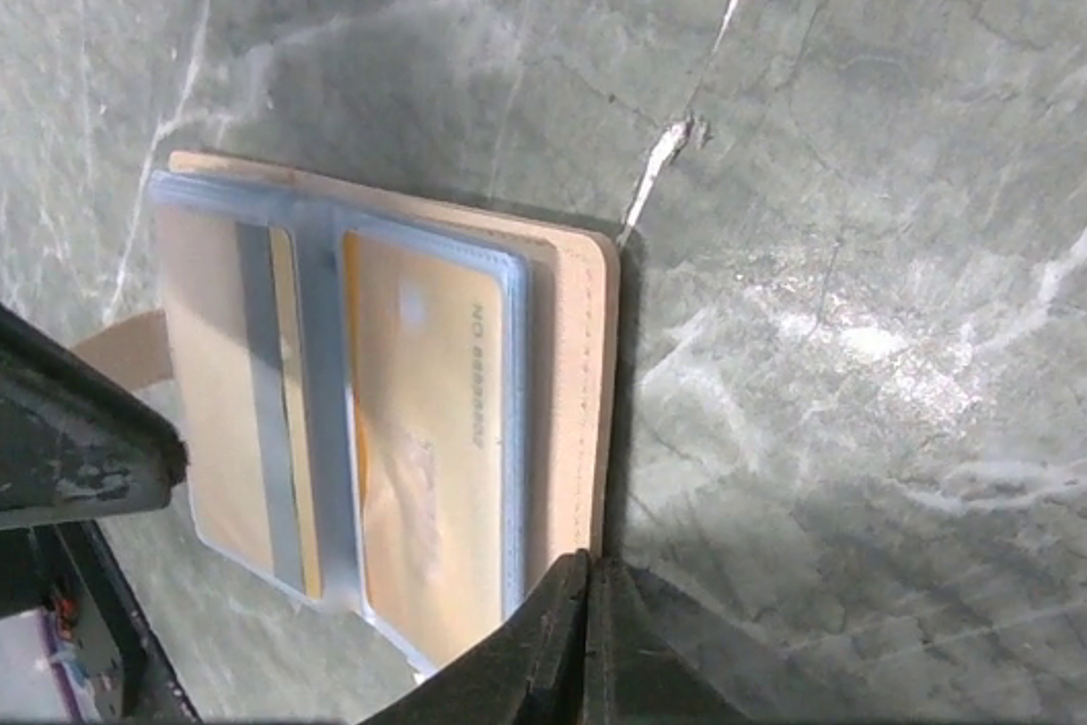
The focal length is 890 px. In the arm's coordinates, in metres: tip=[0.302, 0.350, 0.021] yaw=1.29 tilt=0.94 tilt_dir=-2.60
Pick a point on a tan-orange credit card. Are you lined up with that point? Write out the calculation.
Tan-orange credit card: at (440, 370)
Spot straight below the gripper: (615, 565)
Gap right in the image: about -0.031 m
Gap up in the image: about 0.032 m
Image right, in the arm's axes = (cos(yaw), sin(yaw)) = (cos(1.29), sin(1.29)) = (0.277, 0.961)
Image up, in the arm's axes = (-sin(yaw), cos(yaw)) = (-0.961, 0.277)
Move = gap right * image right + gap up * image up = -0.031 * (0.277, 0.961) + 0.032 * (-0.961, 0.277) = (-0.039, -0.021) m
Target = tip + move = (0.302, 0.350) + (-0.039, -0.021) = (0.263, 0.329) m
Distance to move = sqrt((-0.039)^2 + (-0.021)^2) = 0.044 m
Lined up (within 0.02 m)? 0.044 >= 0.02, so no
